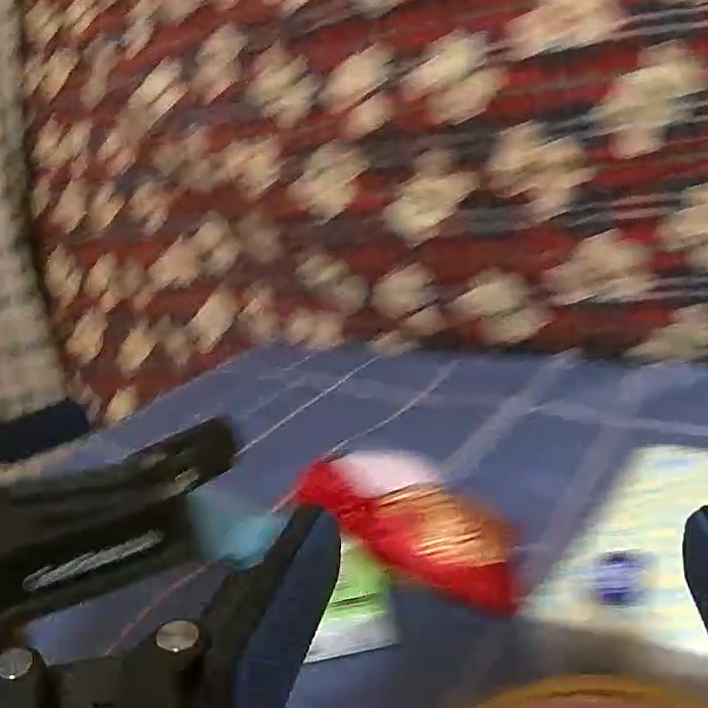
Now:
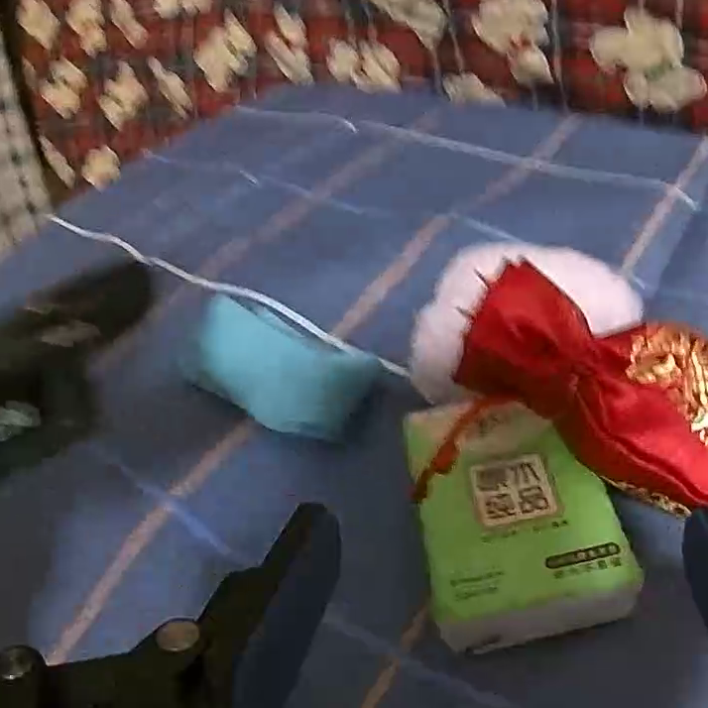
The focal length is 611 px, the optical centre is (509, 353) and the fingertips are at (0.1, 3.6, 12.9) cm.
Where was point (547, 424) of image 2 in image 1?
[356, 546]
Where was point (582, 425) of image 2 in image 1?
[367, 542]
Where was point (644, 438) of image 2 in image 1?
[394, 545]
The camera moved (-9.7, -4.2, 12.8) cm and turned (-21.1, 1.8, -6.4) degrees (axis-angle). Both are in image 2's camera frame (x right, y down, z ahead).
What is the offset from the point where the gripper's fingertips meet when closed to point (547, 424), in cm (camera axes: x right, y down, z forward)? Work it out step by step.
In image 1: (356, 546)
Lens distortion: large, but it mostly cancels out here
Without the rotation = (356, 546) rotated by (21.1, -1.8, 6.4) degrees = (334, 297)
Shift in x = 334 − 547 = -213 px
Pixels from centre = 334 − 509 = -175 px
Depth = (focal length × move right − pixels from centre × move ahead) / shift = (611 × (-9.7) − (-175) × 12.8) / (-213) = (-5926.7 − (-2240)) / (-213) = -3686.7 / (-213) = 17.3 cm
Right of the camera = (x − centre x) × depth / focal length = (547 − 509) × 17.3 / 611 = 1.1 cm
Down from the camera = (y − centre y) × depth / focal length = (424 − 353) × 17.3 / 611 = 2.0 cm
From the fingertips = (right, down, depth) − fingertips = (1.1, 2.0, 17.3) − (0.1, 3.6, 12.9) = (1.0, -1.6, 4.4) cm
Would the fingertips close on that exact spot? no
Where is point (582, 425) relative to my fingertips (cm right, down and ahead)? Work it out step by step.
In image 1: (367, 542)
Lens distortion: small
Without the rotation = (367, 542) rotated by (21.1, -1.8, 6.4) degrees = (345, 295)
Shift in x = 345 − 582 = -237 px
Pixels from centre = 345 − 509 = -164 px
Depth = (focal length × move right − pixels from centre × move ahead) / shift = (611 × (-9.7) − (-164) × 12.8) / (-237) = (-5926.7 − (-2099.2)) / (-237) = -3827.5 / (-237) = 16.1 cm
Right of the camera = (x − centre x) × depth / focal length = (582 − 509) × 16.1 / 611 = 1.9 cm
Down from the camera = (y − centre y) × depth / focal length = (425 − 353) × 16.1 / 611 = 1.9 cm
From the fingertips = (right, down, depth) − fingertips = (1.9, 1.9, 16.1) − (0.1, 3.6, 12.9) = (1.8, -1.7, 3.2) cm
Would the fingertips close on that exact spot? no
